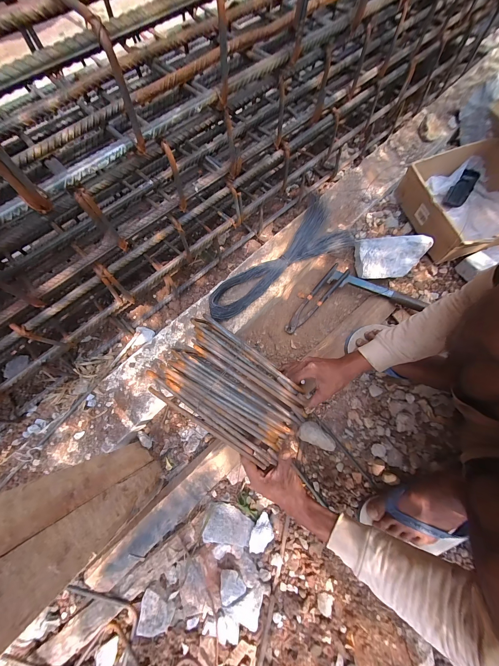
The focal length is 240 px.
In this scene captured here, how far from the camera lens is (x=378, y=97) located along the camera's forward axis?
2.201 feet

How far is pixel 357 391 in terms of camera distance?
0.580 metres

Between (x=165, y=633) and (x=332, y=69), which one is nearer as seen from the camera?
(x=165, y=633)

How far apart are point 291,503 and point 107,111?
0.612m

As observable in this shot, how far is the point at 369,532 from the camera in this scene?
360 mm

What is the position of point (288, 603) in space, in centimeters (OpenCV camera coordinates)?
(7.2, 49.7, 43.7)

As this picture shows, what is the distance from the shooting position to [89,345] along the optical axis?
562 millimetres

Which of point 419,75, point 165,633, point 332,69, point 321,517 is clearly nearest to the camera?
point 321,517

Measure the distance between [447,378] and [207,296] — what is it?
0.537 metres

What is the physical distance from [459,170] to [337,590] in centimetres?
107.8

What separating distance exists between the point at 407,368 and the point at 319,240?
37.3 centimetres

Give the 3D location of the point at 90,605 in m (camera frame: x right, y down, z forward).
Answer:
(-0.294, 0.503, 0.440)

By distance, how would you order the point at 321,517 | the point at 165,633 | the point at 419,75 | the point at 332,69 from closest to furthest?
the point at 321,517, the point at 165,633, the point at 332,69, the point at 419,75

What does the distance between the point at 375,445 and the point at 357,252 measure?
1.594 ft

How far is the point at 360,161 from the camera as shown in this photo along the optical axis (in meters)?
0.729

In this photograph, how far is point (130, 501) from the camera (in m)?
0.381

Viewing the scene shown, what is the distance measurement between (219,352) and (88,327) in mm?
248

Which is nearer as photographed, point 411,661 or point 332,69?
point 411,661

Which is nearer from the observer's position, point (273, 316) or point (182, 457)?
point (182, 457)

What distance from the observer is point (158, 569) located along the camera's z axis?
0.442 m

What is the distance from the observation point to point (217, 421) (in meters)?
0.400

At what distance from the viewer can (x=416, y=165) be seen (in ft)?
2.097

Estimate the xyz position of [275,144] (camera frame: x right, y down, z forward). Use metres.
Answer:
(0.046, -0.333, 0.421)
